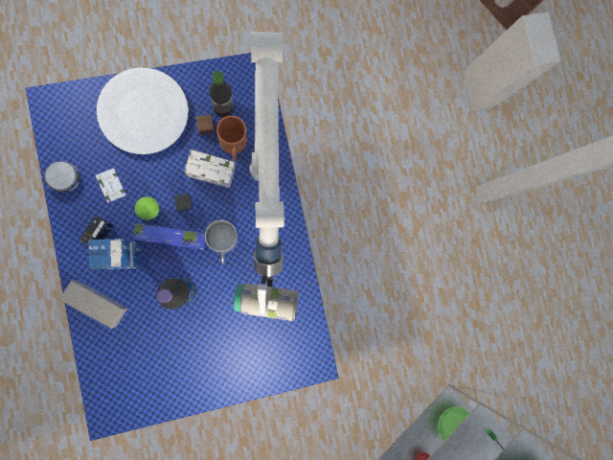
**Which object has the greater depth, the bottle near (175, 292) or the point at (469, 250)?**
point at (469, 250)

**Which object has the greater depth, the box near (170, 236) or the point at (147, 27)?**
point at (147, 27)

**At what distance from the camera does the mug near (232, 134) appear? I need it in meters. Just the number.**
1.42

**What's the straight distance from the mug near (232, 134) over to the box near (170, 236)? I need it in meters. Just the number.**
0.35

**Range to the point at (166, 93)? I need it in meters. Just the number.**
1.40

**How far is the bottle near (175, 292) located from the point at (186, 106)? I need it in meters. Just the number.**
0.57

